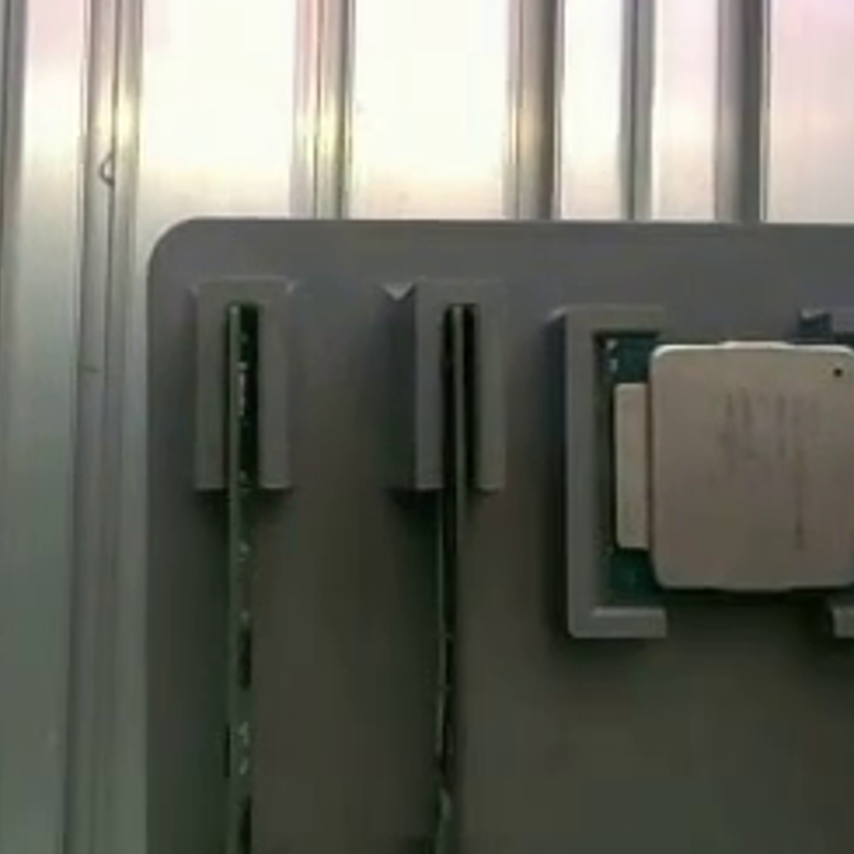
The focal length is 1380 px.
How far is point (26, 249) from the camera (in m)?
0.256
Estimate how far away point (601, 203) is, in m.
0.260
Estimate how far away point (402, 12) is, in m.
0.259
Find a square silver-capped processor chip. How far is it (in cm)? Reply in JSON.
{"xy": [751, 423], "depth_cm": 23.7}
